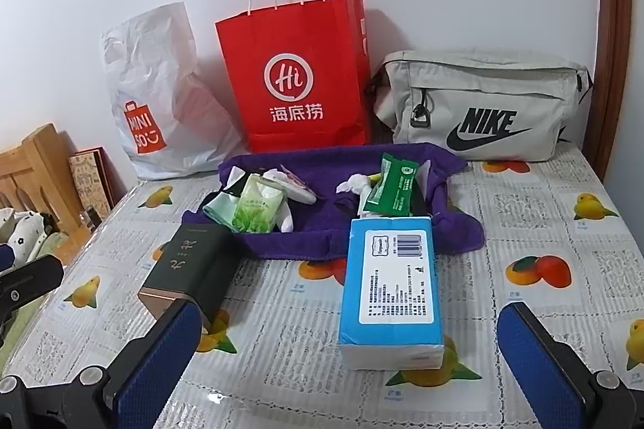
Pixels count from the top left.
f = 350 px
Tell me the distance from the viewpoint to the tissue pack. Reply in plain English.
Looks like 30.8 centimetres.
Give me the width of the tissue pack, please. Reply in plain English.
Just about 8.7 centimetres.
